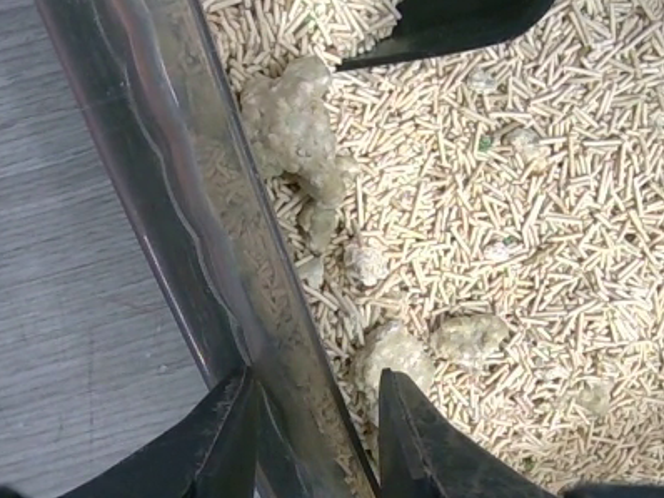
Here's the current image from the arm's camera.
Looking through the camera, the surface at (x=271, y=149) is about 17.8 centimeters away.
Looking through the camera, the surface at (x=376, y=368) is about 18.8 centimeters away.
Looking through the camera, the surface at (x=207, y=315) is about 13.5 centimeters away.
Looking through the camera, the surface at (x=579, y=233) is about 20.7 centimeters away.
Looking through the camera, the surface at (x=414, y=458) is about 9.0 centimeters away.
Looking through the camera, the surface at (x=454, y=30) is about 16.6 centimeters away.
